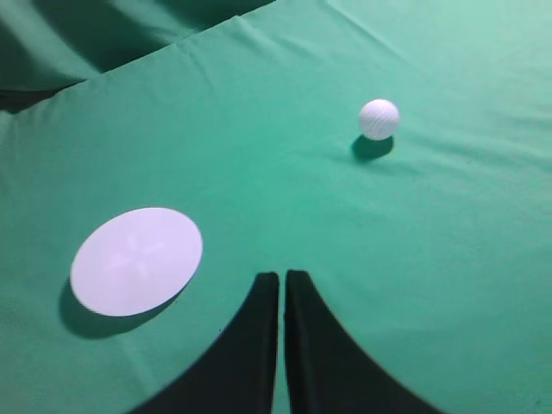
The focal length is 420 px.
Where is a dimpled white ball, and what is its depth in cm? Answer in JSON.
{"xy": [378, 116], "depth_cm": 41.0}
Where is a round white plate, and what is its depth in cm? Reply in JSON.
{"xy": [141, 258], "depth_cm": 39.4}
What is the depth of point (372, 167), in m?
0.415
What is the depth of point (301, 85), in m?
0.536
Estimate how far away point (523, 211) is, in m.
0.345
